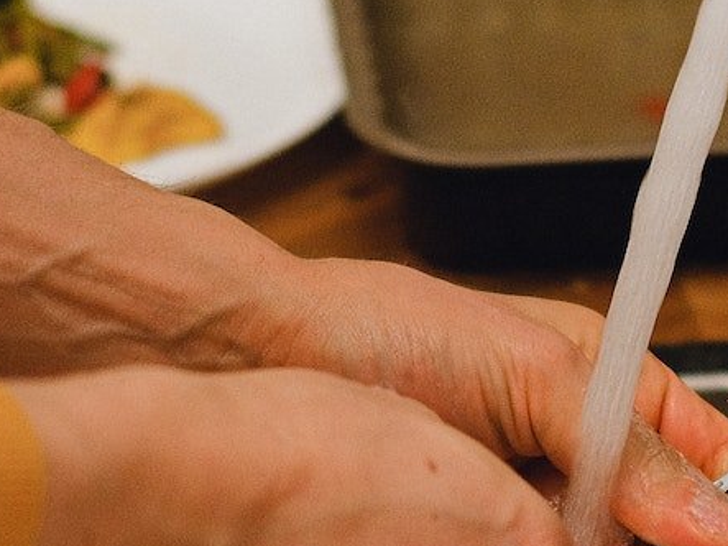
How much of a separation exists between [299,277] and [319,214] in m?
0.37

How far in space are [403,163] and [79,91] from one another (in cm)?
30

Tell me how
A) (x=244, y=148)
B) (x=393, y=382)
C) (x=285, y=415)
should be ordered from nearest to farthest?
(x=285, y=415) < (x=393, y=382) < (x=244, y=148)

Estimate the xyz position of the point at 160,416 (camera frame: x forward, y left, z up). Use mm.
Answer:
(621, 49, -35)

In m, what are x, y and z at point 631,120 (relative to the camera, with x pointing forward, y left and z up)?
(1.30, -0.14, 0.08)

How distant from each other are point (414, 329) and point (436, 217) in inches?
10.9

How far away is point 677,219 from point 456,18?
27.7 inches

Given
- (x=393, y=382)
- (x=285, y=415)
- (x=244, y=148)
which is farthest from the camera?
(x=244, y=148)

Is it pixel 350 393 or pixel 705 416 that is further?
pixel 705 416

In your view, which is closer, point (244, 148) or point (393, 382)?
point (393, 382)

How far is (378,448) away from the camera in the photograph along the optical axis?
682 millimetres

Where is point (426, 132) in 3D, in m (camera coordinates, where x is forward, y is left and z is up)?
(1.30, -0.03, 0.07)

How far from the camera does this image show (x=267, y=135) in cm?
133

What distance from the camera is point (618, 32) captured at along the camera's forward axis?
1.39m

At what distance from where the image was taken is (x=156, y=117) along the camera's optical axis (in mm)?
1345

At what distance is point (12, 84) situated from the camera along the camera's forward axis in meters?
1.38

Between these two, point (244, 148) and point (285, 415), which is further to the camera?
point (244, 148)

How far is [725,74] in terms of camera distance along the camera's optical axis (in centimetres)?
69

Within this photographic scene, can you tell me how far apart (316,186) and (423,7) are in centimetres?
18

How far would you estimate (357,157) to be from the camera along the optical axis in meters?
1.33

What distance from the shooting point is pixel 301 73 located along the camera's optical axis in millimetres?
1421

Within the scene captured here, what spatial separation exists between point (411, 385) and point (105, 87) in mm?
546

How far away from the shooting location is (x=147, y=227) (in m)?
0.88
